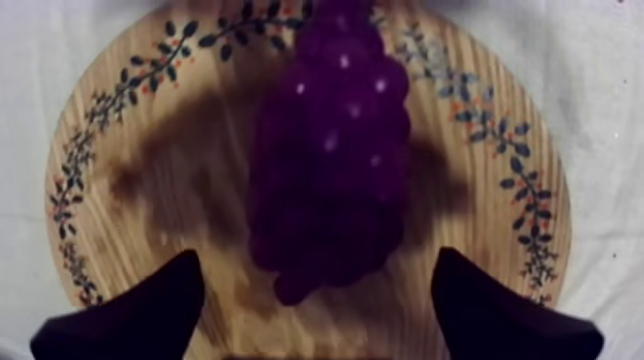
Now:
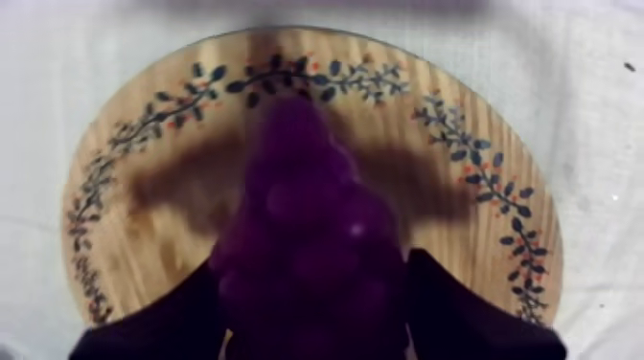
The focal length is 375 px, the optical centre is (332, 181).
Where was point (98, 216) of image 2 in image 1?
[80, 197]
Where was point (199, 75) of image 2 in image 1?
[171, 33]
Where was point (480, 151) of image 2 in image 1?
[468, 86]
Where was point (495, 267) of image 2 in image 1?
[498, 214]
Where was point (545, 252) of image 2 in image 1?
[550, 194]
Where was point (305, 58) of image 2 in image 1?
[277, 4]
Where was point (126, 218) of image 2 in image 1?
[107, 196]
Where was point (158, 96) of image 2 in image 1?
[132, 60]
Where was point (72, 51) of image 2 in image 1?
[47, 30]
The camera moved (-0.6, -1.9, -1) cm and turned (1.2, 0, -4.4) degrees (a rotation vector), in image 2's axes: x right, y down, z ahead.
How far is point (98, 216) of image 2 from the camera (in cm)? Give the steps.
Match in image 1: (80, 197)
Lens distortion: too large to triangulate
Depth ≈ 18.6 cm
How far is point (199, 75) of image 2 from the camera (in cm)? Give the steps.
Match in image 1: (171, 33)
Lens distortion: too large to triangulate
Depth ≈ 15.5 cm
